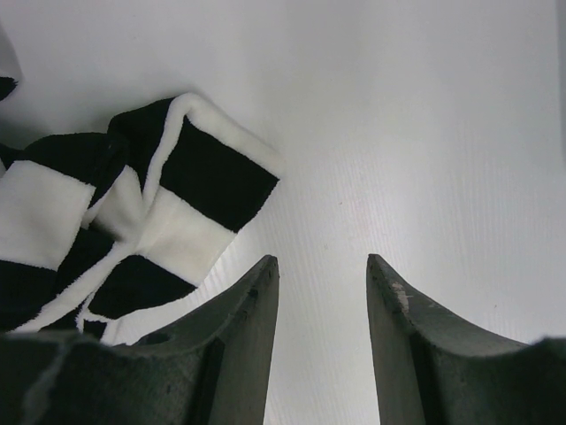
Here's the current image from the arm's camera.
is the spot at (311, 315) nearer to camera compared to the spot at (181, 362)

no

